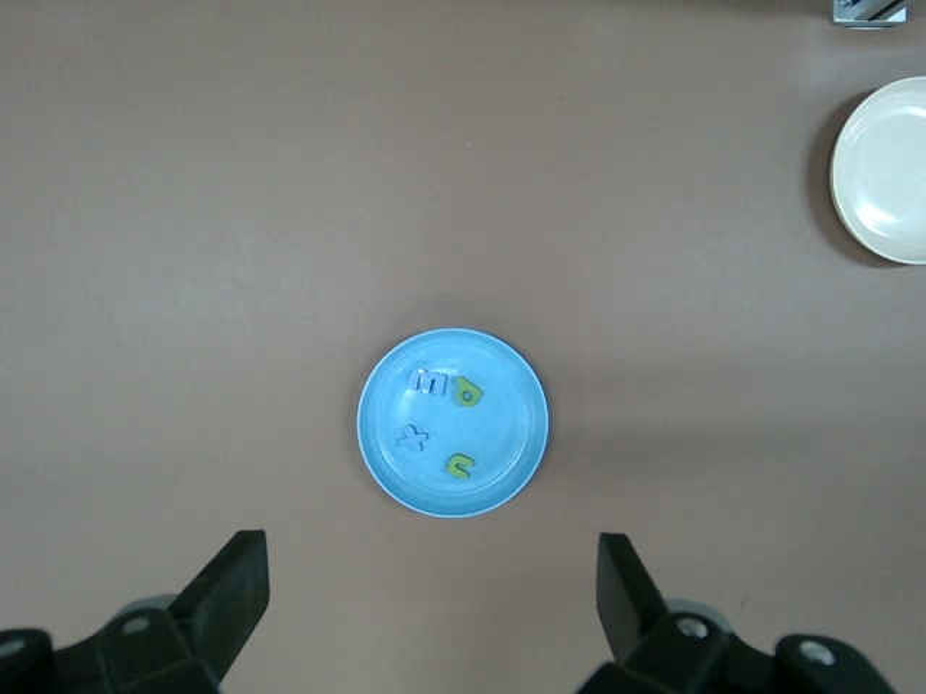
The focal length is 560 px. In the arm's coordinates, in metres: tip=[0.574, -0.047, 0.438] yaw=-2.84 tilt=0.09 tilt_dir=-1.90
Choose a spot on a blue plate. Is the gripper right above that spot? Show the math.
Blue plate: at (452, 412)
Spot straight below the gripper: (436, 406)
Gap right in the picture ≈ 0.017 m
Gap up in the picture ≈ -0.007 m
Picture right, in the arm's axes = (cos(yaw), sin(yaw)) = (cos(-2.84), sin(-2.84)) = (-0.955, -0.297)
Picture up, in the arm's axes = (-sin(yaw), cos(yaw)) = (0.297, -0.955)
Move = gap right × picture right + gap up × picture up = 0.017 × (-0.955, -0.297) + (-0.007) × (0.297, -0.955) = (-0.018, 0.002) m
Target = tip + move = (0.574, -0.047) + (-0.018, 0.002) = (0.556, -0.045) m
Length of the move = √((-0.018)² + 0.002²) = 0.018 m
Lined up (within 0.02 m)? 0.018 < 0.02, so yes
